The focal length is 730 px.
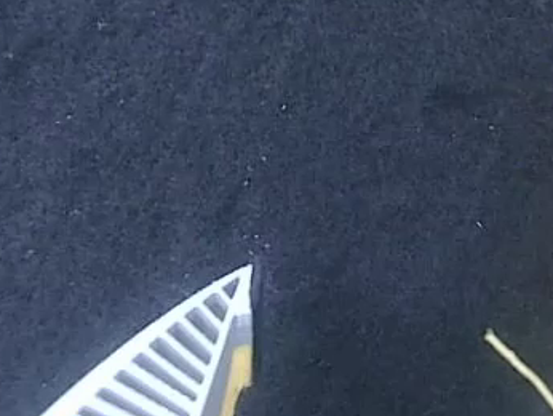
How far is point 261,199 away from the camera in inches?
6.39

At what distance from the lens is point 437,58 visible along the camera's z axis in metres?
0.173

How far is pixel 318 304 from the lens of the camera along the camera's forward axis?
15.9cm

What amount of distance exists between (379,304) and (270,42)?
0.066 meters

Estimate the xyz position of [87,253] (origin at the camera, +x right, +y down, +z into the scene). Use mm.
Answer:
(-39, 9, 157)

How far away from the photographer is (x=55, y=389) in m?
0.151

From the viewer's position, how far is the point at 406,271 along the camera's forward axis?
16.2 centimetres

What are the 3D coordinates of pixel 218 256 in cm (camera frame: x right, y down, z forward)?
(-1.3, 1.1, 15.9)

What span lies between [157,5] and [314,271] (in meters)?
0.071

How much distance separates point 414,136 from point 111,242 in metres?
0.072

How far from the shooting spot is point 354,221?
0.163 metres

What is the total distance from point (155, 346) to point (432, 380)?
0.076 m

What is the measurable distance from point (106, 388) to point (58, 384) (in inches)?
2.48

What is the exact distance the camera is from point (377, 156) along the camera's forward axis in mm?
167

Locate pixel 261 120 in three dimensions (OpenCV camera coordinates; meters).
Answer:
(-0.003, -0.020, 0.166)

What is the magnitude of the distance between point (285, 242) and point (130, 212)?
0.111ft

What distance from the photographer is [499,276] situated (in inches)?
6.43

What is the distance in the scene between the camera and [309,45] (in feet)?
0.561
